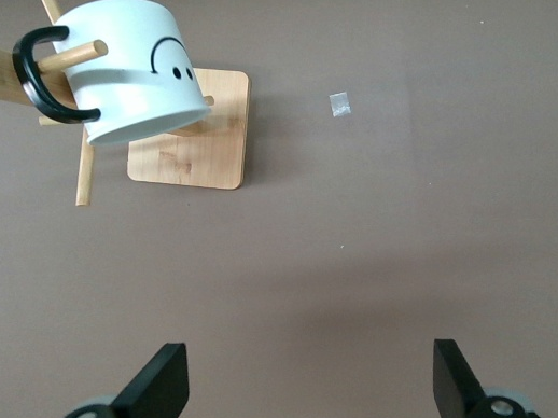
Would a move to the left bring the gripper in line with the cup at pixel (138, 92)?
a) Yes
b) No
a
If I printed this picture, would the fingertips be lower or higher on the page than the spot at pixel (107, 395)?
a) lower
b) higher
b
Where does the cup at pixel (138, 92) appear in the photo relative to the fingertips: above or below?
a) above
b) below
a
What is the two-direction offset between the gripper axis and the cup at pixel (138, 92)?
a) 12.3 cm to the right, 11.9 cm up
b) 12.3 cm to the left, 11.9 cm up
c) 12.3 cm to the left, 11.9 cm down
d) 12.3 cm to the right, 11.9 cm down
b
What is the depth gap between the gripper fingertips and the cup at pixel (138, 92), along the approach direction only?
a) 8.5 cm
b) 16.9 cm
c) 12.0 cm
c
